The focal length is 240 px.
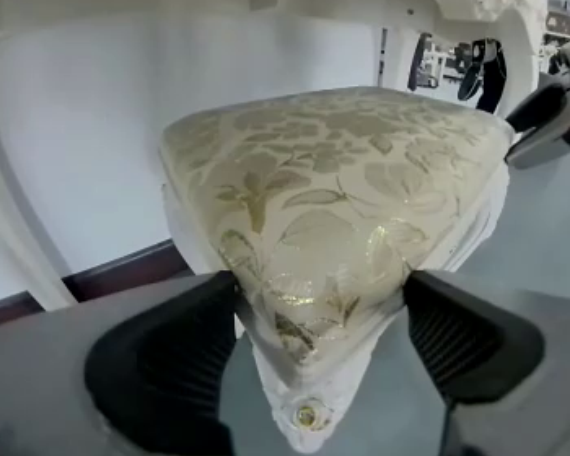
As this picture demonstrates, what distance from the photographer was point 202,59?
358 mm

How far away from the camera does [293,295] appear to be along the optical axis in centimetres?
7.9

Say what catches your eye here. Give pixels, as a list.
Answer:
- stool [326, 175]

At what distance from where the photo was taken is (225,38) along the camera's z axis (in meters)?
0.350

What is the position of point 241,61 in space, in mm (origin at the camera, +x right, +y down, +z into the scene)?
(-94, -310, 396)

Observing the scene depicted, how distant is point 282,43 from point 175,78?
0.232 m

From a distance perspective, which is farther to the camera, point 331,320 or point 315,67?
point 315,67

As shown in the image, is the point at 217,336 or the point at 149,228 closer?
the point at 217,336

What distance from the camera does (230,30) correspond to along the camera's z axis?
0.343m

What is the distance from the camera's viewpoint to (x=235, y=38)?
0.358 meters

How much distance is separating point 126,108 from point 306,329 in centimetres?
44.1

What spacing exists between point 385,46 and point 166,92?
58.9 centimetres

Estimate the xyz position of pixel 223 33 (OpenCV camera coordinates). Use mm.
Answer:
(-123, -331, 342)

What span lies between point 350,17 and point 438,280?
61.1 centimetres

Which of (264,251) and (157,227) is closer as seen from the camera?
(264,251)

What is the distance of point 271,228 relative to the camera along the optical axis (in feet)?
0.305

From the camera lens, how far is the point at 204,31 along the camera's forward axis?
12.82 inches

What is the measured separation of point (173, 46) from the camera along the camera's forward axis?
31.9 cm
